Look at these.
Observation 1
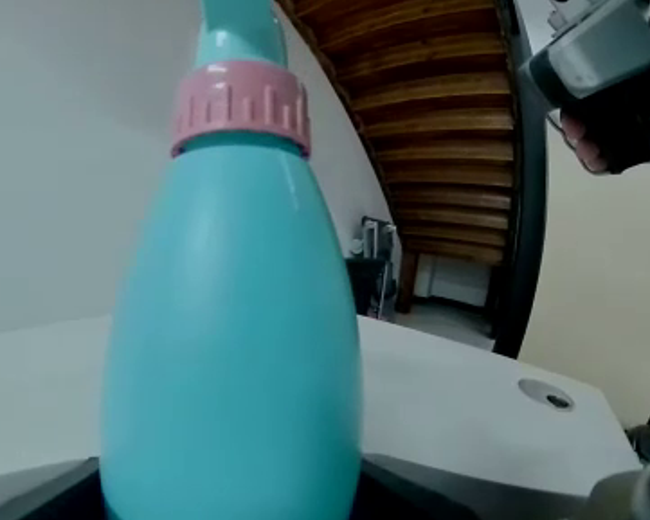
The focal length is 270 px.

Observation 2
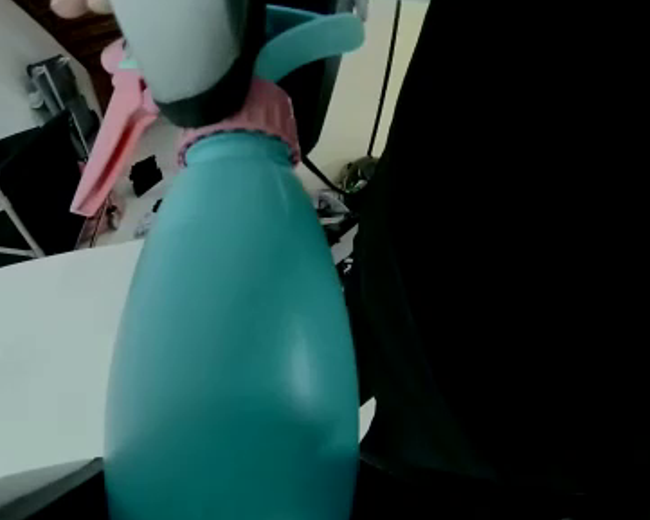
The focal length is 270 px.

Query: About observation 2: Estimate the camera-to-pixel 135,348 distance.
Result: About 5.3 cm
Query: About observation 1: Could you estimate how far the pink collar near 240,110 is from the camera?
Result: About 7.0 cm
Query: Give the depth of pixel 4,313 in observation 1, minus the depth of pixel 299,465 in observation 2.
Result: 39.7 cm
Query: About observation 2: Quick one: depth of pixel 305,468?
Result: About 5.5 cm
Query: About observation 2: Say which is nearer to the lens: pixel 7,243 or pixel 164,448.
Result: Pixel 164,448
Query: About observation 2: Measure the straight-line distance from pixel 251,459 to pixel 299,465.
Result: About 1.3 cm
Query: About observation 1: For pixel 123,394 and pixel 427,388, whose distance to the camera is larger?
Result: Pixel 427,388
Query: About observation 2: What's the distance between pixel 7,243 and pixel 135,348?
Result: About 108.5 cm
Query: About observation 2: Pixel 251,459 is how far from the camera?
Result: About 4.8 cm
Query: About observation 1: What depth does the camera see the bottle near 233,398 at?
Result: About 4.8 cm
